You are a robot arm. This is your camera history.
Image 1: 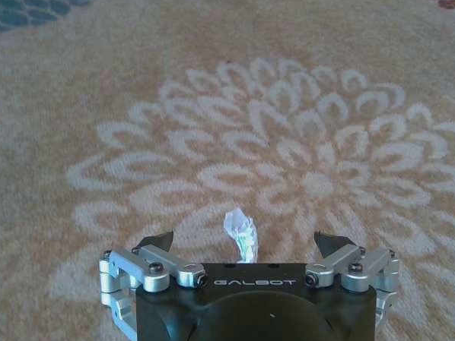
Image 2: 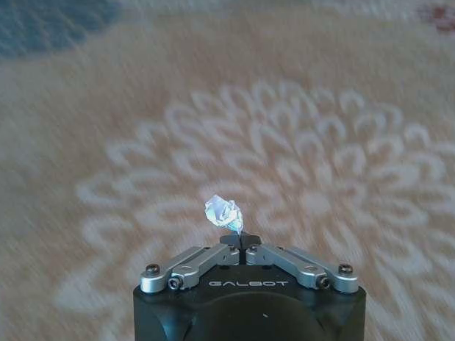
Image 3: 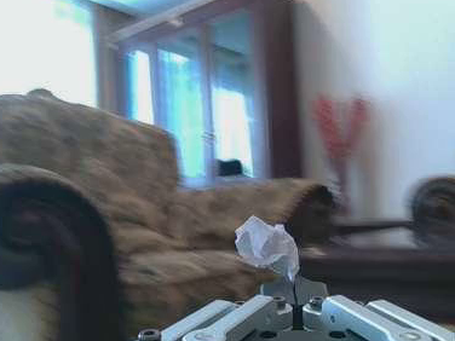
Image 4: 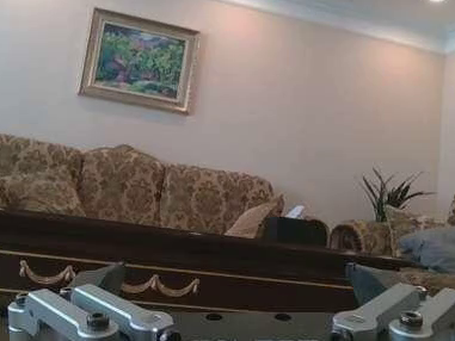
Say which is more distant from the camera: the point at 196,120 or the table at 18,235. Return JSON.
{"result": "point at 196,120"}

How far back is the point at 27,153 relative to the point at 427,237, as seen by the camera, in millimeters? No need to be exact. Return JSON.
{"result_mm": 810}

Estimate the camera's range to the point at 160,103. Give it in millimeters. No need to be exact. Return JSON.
{"result_mm": 3378}

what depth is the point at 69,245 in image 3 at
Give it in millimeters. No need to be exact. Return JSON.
{"result_mm": 902}

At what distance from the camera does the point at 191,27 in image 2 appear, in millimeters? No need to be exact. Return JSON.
{"result_mm": 543}

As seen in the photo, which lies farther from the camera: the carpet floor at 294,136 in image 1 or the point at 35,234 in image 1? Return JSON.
{"result": "carpet floor at 294,136 in image 1"}

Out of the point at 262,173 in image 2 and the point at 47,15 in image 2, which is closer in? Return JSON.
{"result": "point at 262,173 in image 2"}

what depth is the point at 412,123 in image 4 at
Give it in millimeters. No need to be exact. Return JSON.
{"result_mm": 3960}

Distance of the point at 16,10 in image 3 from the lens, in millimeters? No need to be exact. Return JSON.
{"result_mm": 3610}

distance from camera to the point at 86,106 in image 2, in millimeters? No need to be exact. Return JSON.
{"result_mm": 364}

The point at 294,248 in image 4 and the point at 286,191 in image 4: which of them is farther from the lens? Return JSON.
{"result": "point at 286,191 in image 4"}

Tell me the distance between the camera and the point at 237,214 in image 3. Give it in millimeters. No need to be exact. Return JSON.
{"result_mm": 1551}

